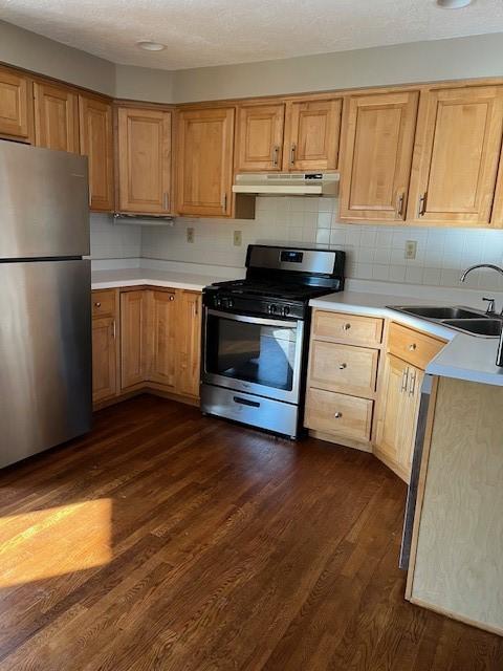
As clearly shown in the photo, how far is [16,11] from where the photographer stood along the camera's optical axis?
2605 mm

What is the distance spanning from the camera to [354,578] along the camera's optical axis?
198cm

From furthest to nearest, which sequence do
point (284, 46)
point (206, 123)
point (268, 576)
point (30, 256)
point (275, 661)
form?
point (206, 123) > point (284, 46) > point (30, 256) > point (268, 576) > point (275, 661)

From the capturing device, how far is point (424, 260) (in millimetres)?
3242

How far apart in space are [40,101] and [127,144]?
707 mm

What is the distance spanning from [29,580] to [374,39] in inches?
122

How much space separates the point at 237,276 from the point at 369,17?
1942 mm

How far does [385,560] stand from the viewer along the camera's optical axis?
2.10 m

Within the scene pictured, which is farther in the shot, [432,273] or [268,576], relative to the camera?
[432,273]

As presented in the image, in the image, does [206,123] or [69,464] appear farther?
[206,123]

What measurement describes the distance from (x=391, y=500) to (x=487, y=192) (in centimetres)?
171

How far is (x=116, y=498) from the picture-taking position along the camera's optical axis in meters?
2.46

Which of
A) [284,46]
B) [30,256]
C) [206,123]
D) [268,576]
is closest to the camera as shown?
[268,576]

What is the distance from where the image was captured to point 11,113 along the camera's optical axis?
9.45ft

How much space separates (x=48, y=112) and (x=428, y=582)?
3185 millimetres

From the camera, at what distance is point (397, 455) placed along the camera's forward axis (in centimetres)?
276

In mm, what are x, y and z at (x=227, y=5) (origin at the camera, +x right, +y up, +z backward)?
(-114, 1589, -2447)

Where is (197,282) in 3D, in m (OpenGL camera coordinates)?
(-0.38, 0.38, -3.60)

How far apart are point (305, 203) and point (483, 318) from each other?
1.50 meters

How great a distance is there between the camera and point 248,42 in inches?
117

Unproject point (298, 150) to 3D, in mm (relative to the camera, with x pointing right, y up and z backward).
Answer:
(299, 1187, -3258)

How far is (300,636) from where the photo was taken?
168 centimetres

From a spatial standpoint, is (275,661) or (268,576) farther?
(268,576)
